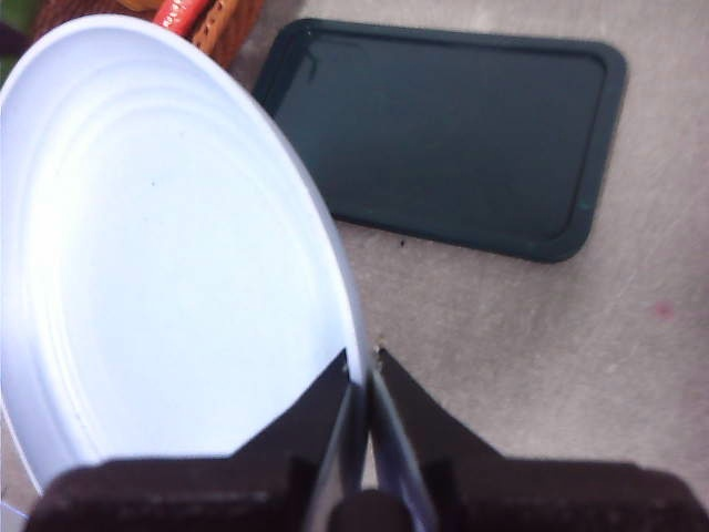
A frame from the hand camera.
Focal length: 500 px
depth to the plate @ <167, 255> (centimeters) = 17.7
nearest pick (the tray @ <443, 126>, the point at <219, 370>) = point at <219, 370>
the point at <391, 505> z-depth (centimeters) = 7.2
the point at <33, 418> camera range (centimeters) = 20.3
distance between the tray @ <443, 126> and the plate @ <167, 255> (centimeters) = 24.3
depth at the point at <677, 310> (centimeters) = 28.9
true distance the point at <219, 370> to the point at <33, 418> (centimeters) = 9.3
